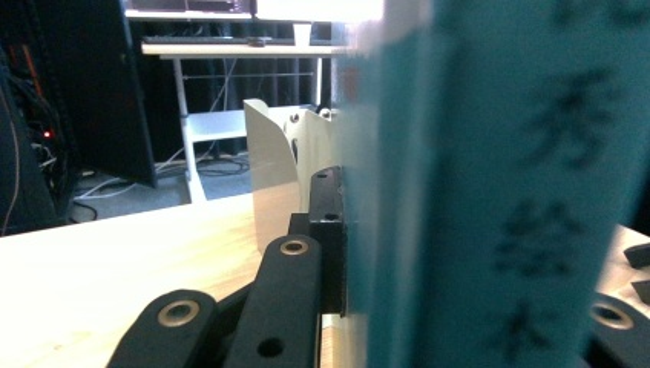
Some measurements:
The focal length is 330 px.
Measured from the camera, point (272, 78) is 2.0 m away.
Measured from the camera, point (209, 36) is 1.7 m away.
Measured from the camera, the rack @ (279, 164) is 0.3 m away.
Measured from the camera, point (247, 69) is 1.9 m away.
